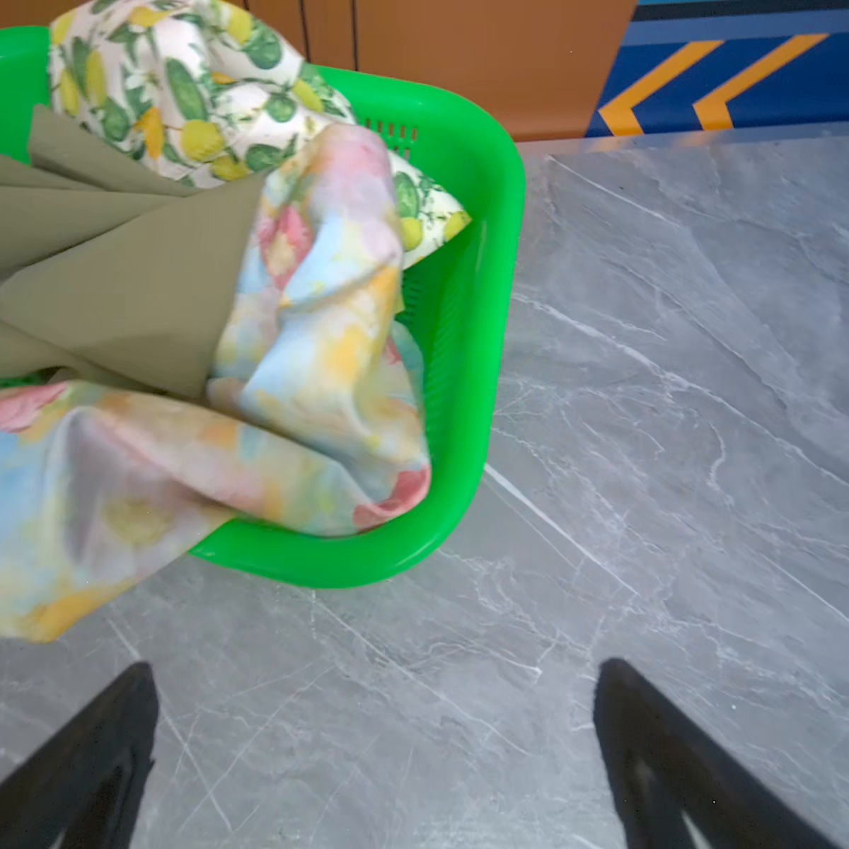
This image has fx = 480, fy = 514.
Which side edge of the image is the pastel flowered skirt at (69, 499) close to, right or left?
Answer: Left.
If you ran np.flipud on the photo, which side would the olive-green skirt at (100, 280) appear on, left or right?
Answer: Left.
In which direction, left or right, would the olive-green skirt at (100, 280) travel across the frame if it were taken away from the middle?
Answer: Left.
